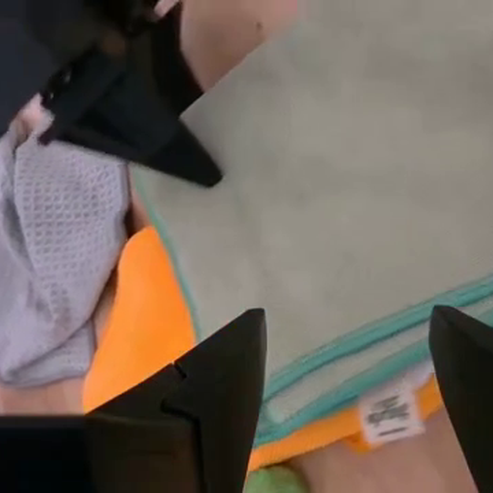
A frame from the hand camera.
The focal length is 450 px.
Query: Is the white tag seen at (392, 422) less than 1 centimeter in width?
Result: Nope
Query: In the wrist camera image, does the orange towel seen at (148, 336) need to be moved right or left to be at the white tag?
Result: Right
